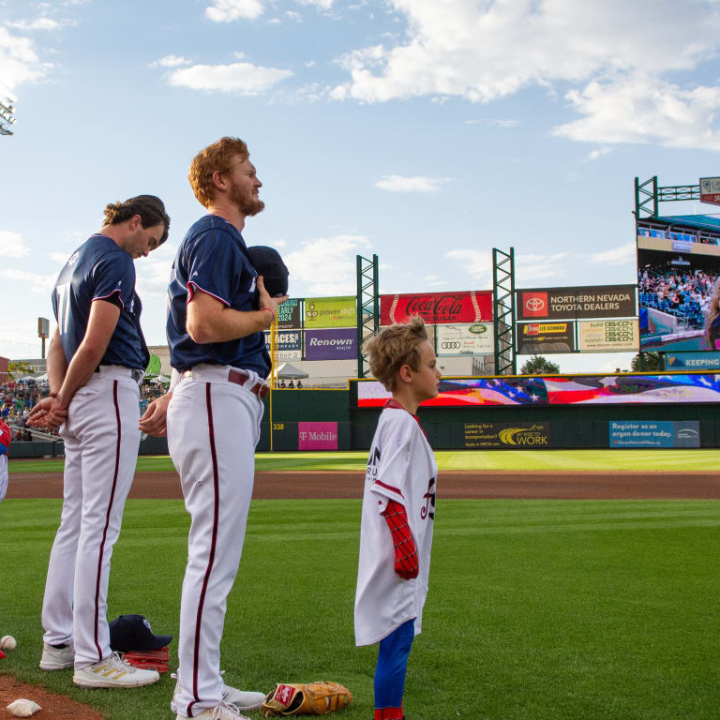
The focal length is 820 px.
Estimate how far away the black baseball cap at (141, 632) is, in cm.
357.4
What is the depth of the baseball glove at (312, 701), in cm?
287.7
